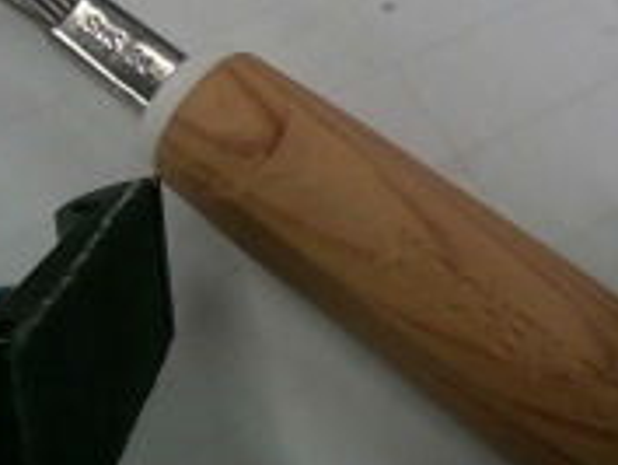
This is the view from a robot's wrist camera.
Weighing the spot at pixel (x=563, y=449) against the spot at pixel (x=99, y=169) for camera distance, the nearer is the spot at pixel (x=563, y=449).
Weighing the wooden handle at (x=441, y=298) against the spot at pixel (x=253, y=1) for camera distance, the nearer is the wooden handle at (x=441, y=298).
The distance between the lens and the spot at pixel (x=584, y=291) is 86 millimeters.
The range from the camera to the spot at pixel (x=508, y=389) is 84 millimeters.
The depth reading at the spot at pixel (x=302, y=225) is 91 millimeters.
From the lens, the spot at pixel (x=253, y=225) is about 95 millimeters away.
